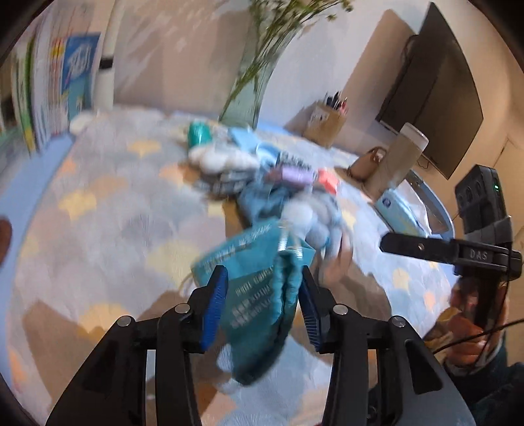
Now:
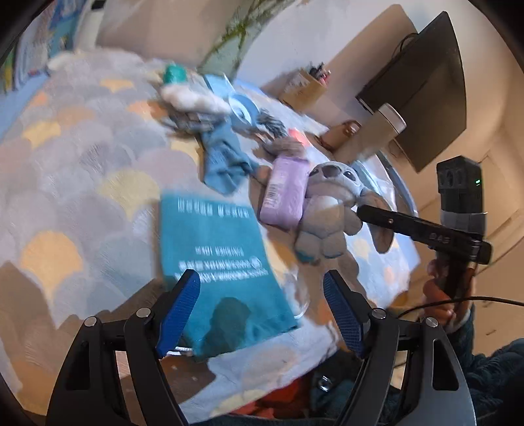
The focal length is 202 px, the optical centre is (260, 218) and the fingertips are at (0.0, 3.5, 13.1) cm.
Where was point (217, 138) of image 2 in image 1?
[251, 198]
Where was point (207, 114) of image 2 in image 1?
[237, 173]
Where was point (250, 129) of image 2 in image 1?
[281, 179]
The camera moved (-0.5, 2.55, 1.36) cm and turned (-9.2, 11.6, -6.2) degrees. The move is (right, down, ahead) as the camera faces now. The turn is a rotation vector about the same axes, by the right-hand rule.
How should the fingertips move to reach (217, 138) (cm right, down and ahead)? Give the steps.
In image 1: (251, 198)
Lens distortion: too large to triangulate
Depth ≈ 20.7 cm
Right of the camera ≈ -4.7 cm
Down from the camera ≈ -8.9 cm
From the fingertips = (right, down, depth) - fingertips = (-4.7, -8.9, 20.7) - (0.0, 3.5, 13.1) = (-4.7, -12.4, 7.6) cm
If I closed now, would that point be between the fingertips? no
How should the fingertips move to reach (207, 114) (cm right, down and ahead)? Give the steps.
In image 1: (237, 173)
Lens distortion: too large to triangulate
Depth ≈ 21.6 cm
Right of the camera ≈ -6.5 cm
Down from the camera ≈ -12.6 cm
From the fingertips = (right, down, depth) - fingertips = (-6.5, -12.6, 21.6) - (0.0, 3.5, 13.1) = (-6.5, -16.1, 8.5) cm
If I closed now, would that point be between the fingertips? no
